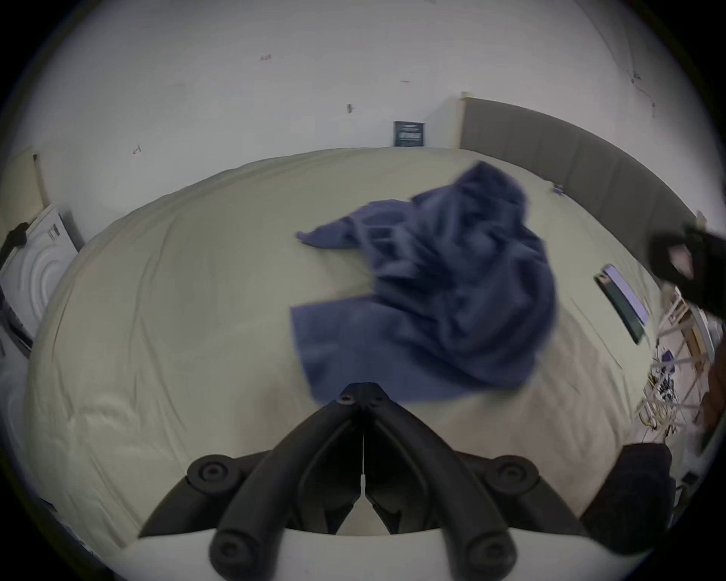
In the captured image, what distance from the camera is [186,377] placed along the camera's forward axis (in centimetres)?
14.3

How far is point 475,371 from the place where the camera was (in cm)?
14.9

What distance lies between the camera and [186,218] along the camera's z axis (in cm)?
35.6

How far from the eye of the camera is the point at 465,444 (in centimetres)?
12.1

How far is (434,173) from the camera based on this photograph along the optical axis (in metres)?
0.494

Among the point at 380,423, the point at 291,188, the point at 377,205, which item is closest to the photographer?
the point at 380,423

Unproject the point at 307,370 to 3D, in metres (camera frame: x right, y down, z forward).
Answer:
(-0.043, 0.061, 0.156)

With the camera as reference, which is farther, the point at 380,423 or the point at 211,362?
the point at 211,362

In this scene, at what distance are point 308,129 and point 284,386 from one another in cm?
97.0

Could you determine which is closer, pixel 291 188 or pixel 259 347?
pixel 259 347

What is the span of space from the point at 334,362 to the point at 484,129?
3.726 feet

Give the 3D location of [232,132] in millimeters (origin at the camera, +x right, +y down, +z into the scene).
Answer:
(-531, -648, 609)

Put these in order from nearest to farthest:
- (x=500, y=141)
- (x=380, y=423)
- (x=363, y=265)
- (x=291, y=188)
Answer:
(x=380, y=423)
(x=363, y=265)
(x=291, y=188)
(x=500, y=141)

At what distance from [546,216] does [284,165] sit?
75.1 cm

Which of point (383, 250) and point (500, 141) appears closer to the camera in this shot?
point (383, 250)

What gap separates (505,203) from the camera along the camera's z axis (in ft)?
0.499

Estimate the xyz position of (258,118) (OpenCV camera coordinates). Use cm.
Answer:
(-42.3, -70.1, 61.3)

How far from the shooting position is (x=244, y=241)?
0.919ft

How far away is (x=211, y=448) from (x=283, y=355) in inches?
4.03

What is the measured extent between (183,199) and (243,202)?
0.317 metres

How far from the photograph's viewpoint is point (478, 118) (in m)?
0.702

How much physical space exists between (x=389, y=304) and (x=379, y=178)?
0.369 meters

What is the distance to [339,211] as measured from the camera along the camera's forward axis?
33.3cm
